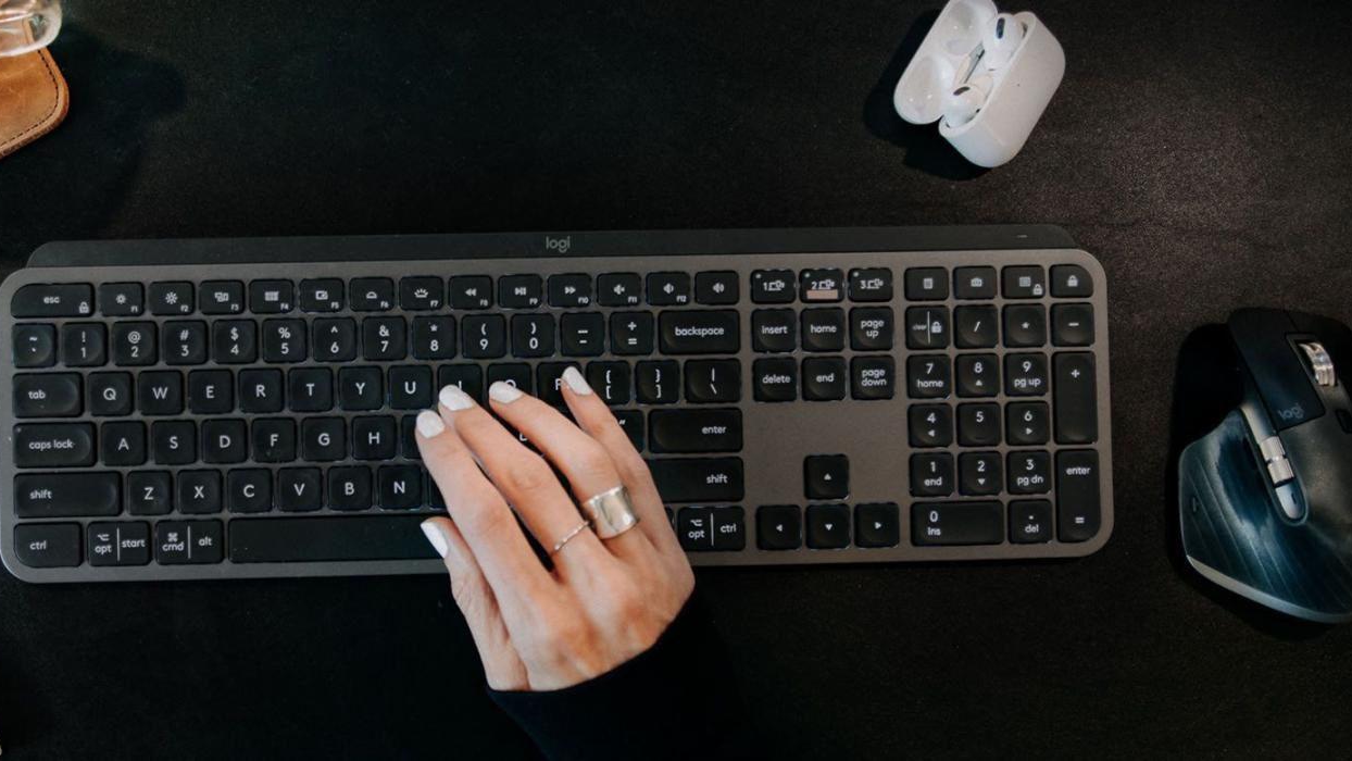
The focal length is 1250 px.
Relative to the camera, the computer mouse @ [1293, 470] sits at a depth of 46.7 cm.
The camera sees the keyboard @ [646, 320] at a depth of 48.4 cm.
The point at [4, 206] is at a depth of 50.9 cm.
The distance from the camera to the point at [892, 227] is 49.4 cm.
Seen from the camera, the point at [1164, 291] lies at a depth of 51.1 cm.
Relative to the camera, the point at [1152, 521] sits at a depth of 50.7 cm.
